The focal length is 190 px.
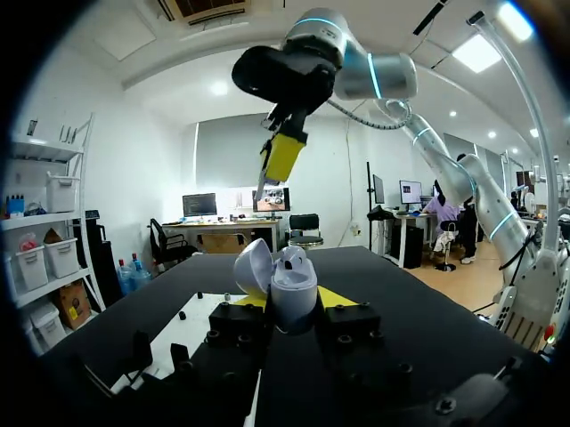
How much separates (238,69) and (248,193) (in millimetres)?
2763

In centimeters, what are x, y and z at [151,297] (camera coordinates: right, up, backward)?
(-30.7, -17.4, -29.1)

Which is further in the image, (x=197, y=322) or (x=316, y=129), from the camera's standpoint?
(x=316, y=129)

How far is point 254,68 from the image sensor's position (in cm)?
14.8

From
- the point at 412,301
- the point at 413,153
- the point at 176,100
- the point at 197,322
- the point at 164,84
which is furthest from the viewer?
the point at 413,153

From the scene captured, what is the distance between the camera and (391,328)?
20.8cm

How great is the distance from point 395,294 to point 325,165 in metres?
2.737

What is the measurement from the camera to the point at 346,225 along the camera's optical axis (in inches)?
114.25

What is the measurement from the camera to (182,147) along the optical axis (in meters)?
2.741

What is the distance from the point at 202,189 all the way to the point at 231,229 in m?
1.138

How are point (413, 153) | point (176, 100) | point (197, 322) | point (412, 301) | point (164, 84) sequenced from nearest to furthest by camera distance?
point (197, 322) → point (412, 301) → point (164, 84) → point (176, 100) → point (413, 153)

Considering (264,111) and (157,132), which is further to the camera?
(264,111)

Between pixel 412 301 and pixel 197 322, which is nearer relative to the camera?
pixel 197 322

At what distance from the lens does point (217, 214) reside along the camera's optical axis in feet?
9.134

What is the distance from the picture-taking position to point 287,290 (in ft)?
0.289

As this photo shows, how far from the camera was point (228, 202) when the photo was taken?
2833 mm

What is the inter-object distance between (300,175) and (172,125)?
235.0 cm

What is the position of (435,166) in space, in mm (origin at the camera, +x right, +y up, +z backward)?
(452, 161, -455)

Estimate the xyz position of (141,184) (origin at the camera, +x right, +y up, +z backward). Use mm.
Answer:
(-1969, 421, -1802)

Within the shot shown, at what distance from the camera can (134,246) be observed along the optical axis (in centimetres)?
164.0

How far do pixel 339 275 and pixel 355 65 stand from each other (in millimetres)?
457

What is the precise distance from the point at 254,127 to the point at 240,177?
2.836 ft

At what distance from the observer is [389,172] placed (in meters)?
2.697
